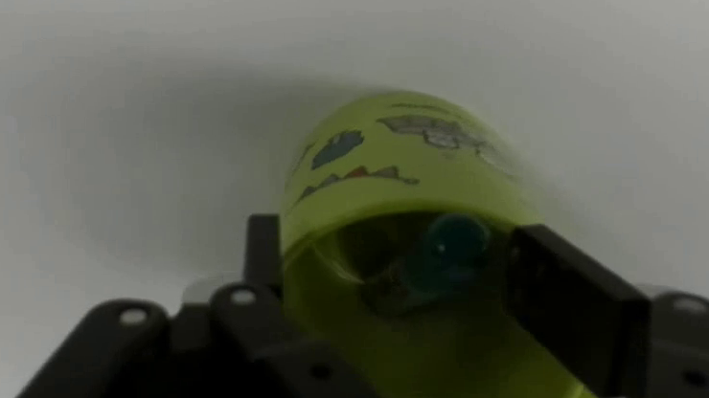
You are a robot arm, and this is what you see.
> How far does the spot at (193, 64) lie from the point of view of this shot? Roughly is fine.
around 24 centimetres
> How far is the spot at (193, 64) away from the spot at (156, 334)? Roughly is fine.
around 15 centimetres
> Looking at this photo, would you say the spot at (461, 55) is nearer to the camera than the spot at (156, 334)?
no
